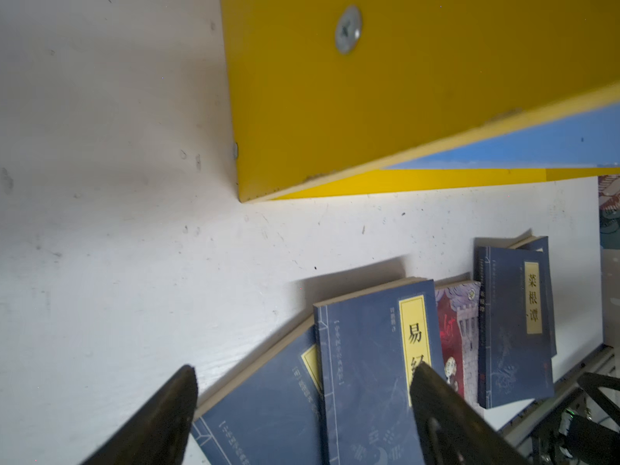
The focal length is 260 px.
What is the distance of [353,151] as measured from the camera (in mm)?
79

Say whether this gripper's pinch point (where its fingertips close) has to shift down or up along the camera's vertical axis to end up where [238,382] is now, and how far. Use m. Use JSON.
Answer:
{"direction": "down", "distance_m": 0.053}

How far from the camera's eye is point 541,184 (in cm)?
45.4

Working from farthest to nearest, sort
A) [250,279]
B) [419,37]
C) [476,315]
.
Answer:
[476,315], [250,279], [419,37]

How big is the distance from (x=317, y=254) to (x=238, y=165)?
98mm

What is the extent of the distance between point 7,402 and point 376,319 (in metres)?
0.242

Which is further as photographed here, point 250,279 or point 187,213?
point 250,279

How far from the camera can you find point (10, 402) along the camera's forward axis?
5.44 inches

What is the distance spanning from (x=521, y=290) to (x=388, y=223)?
0.797 ft

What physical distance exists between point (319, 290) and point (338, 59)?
0.185 metres

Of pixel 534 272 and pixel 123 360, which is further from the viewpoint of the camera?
pixel 534 272

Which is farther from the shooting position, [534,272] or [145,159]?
[534,272]

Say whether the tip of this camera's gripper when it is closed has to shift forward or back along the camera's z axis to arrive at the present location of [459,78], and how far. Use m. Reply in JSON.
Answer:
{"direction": "back", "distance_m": 0.044}

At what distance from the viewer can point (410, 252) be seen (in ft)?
0.966

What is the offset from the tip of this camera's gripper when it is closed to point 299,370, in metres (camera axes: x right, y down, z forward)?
(-0.005, 0.054, 0.116)

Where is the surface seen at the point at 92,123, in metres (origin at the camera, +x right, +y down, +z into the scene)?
(-0.133, -0.062, 0.153)

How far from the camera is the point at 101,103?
0.156 m

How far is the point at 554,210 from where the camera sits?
0.477 meters

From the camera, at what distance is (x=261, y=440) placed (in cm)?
19.8

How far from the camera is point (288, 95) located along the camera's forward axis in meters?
0.112

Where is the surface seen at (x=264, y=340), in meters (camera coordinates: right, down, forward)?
(-0.037, 0.081, 0.211)

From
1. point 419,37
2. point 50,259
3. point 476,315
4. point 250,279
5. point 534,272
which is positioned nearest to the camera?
point 419,37

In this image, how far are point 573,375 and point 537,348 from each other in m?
0.256

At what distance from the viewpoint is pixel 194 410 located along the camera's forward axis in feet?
0.308

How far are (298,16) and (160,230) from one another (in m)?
0.143

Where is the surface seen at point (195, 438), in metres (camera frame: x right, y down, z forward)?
(-0.078, 0.130, 0.177)

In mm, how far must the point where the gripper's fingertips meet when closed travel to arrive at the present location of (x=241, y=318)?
118
